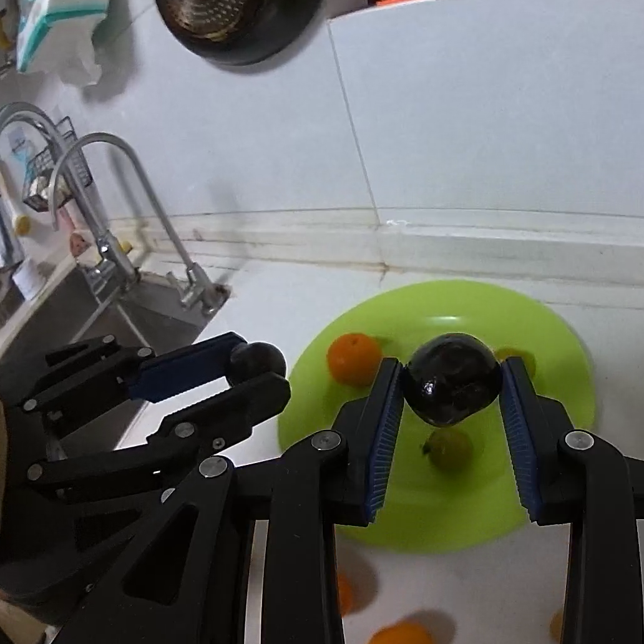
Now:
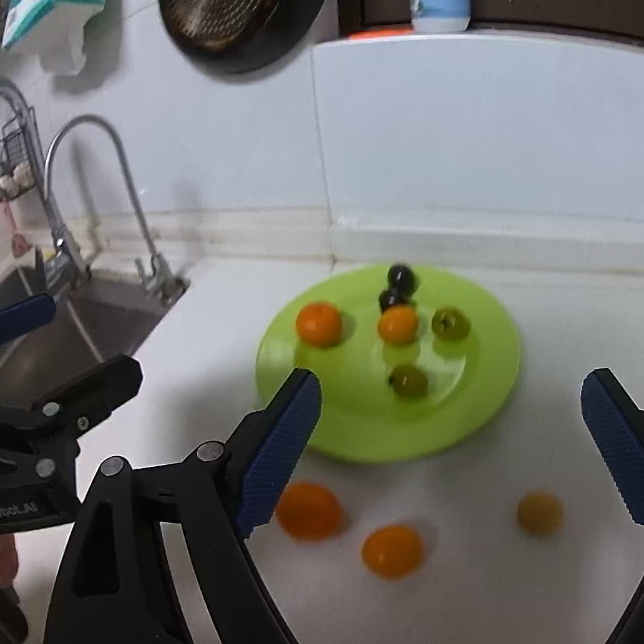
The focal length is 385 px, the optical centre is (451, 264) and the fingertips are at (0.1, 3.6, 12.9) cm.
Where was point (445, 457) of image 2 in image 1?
[489, 549]
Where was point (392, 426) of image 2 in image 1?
[429, 503]
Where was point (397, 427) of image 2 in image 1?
[435, 505]
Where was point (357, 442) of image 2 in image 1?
[388, 521]
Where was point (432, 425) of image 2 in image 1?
[477, 505]
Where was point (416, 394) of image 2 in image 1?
[458, 465]
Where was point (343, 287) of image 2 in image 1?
[389, 309]
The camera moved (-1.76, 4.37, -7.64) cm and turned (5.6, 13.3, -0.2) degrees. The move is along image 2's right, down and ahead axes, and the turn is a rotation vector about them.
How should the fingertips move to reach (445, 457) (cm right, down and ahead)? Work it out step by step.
Same point in image 1: (489, 549)
Lens distortion: too large to triangulate
Estimated depth ≈ 23.5 cm
Right of the camera ≈ -0.4 cm
Down from the camera ≈ 13.0 cm
Offset = (right, down, depth) − fingertips = (-0.4, 13.0, 23.5) − (0.1, 3.6, 12.9) = (-0.5, 9.4, 10.6) cm
Would closing now pinch that exact spot? no
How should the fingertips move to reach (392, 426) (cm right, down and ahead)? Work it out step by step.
Same point in image 1: (429, 503)
Lens distortion: too large to triangulate
Estimated depth ≈ 24.5 cm
Right of the camera ≈ -4.0 cm
Down from the camera ≈ 11.1 cm
Offset = (right, down, depth) − fingertips = (-4.0, 11.1, 24.5) − (0.1, 3.6, 12.9) = (-4.1, 7.5, 11.6) cm
Would closing now pinch that exact spot? no
